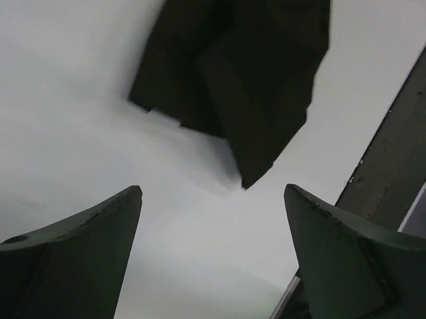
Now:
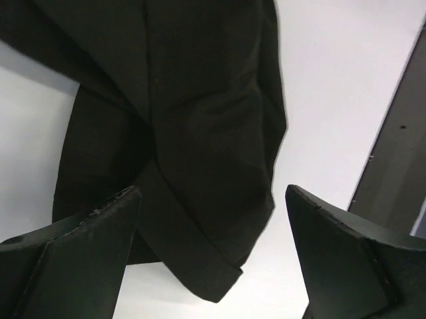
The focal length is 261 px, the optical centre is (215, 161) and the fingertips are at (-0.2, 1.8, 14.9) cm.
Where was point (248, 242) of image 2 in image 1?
[286, 138]
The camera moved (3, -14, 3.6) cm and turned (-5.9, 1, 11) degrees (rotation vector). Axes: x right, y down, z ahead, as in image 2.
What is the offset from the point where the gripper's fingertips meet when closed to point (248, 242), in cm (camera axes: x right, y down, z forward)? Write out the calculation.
In image 1: (286, 138)
Lens distortion: small
With the camera's turn undone = (286, 138) rotated by (5.9, -1, -11) degrees = (274, 98)
Disparity in y = 98 - 242 = -144 px
Pixels from centre = 98 - 161 = -63 px
Depth = (focal length * move down - pixels from centre * move ahead) / disparity = (261 * (-14) - (-63) * 3.6) / (-144) = (-3654 - (-226.8)) / (-144) = -3427.2 / (-144) = 23.8 cm
Right of the camera = (x - centre x) * depth / focal length = (248 - 215) * 23.8 / 261 = 3.0 cm
Down from the camera = (y - centre y) * depth / focal length = (242 - 161) * 23.8 / 261 = 7.4 cm
Offset = (right, down, depth) - fingertips = (3.0, 7.4, 23.8) - (-0.2, 1.8, 14.9) = (3.2, 5.6, 8.9) cm
Between the fingers? no
